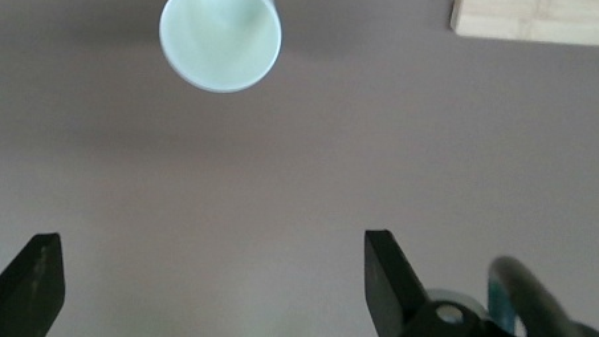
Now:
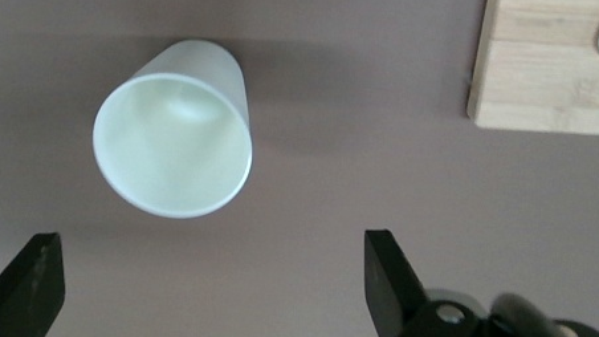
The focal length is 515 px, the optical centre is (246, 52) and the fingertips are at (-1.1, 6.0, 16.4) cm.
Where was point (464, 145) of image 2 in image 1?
[447, 52]
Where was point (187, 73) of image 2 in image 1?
out of view
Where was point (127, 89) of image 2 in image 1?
out of view
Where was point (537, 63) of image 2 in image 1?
out of view
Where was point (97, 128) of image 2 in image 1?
[164, 18]
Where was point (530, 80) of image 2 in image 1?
out of view
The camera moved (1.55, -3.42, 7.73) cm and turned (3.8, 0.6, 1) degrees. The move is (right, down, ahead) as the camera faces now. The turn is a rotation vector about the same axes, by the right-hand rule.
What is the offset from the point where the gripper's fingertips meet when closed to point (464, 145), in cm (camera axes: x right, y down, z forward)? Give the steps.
In image 1: (447, 52)
Lens distortion: small
With the camera's turn undone = (447, 52) rotated by (-3.8, -0.6, -1) degrees = (441, 83)
Shift in y = 83 - 145 = -62 px
Pixels from centre = 83 - 52 = 31 px
Depth = (focal length × move down - pixels from centre × move ahead) / shift = (515 × (-3.42) - 31 × 7.73) / (-62) = (-1761.3 - 239.63) / (-62) = -2000.93 / (-62) = 32.3 cm
Right of the camera = (x - centre x) × depth / focal length = (464 - 246) × 32.3 / 515 = 13.7 cm
Down from the camera = (y - centre y) × depth / focal length = (145 - 52) × 32.3 / 515 = 5.8 cm
Offset = (right, down, depth) - fingertips = (13.7, 5.8, 32.3) - (-1.1, 6.0, 16.4) = (14.8, -0.2, 15.9) cm
Between the fingers? no
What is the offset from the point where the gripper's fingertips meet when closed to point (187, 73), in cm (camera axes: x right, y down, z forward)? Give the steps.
In image 1: out of view, so can't triangulate
Estimated depth ≈ 23.6 cm
Right of the camera = (x - centre x) × depth / focal length = (187 - 246) × 23.6 / 515 = -2.7 cm
Down from the camera = (y - centre y) × depth / focal length = (73 - 52) × 23.6 / 515 = 1.0 cm
Offset = (right, down, depth) - fingertips = (-2.7, 1.0, 23.6) - (-1.1, 6.0, 16.4) = (-1.6, -5.0, 7.2) cm
Between the fingers? no
